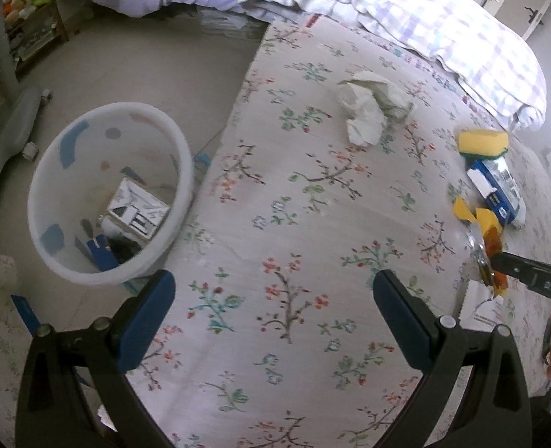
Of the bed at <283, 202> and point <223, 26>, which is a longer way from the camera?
Point <223, 26>.
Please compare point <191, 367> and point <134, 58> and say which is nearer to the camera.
Point <191, 367>.
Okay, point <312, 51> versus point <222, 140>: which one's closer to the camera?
Point <222, 140>.
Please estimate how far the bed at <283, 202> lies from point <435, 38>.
Approximately 37.7 centimetres.
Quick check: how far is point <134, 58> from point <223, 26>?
Approximately 35.5 centimetres.
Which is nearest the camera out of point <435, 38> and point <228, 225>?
Point <228, 225>.
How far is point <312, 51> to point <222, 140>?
Approximately 17.8 centimetres.
